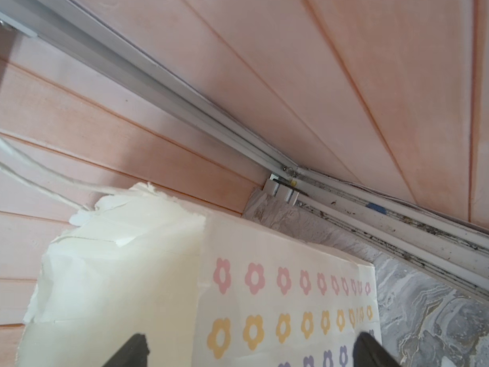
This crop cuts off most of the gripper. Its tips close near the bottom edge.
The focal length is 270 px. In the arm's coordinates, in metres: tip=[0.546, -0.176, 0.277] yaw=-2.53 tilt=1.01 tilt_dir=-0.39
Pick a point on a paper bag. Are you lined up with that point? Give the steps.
Paper bag: at (250, 307)
Where the gripper would land if it went straight down: (412, 316)
Offset right in the image ≈ -0.017 m
Offset up in the image ≈ 0.012 m
Image right, in the arm's axes = (cos(yaw), sin(yaw)) = (cos(-2.53), sin(-2.53)) = (-0.819, -0.574)
Image up, in the arm's axes = (-sin(yaw), cos(yaw)) = (0.574, -0.819)
Move = offset right × image right + offset up × image up = -0.017 × (-0.819, -0.574) + 0.012 × (0.574, -0.819) = (0.021, 0.000) m
Goal = tip + move = (0.546, -0.176) + (0.021, 0.000) = (0.567, -0.176) m
Length of the move = √(0.021² + 0.000²) = 0.021 m
Lined up (within 0.02 m)? 0.021 ≥ 0.02, so no
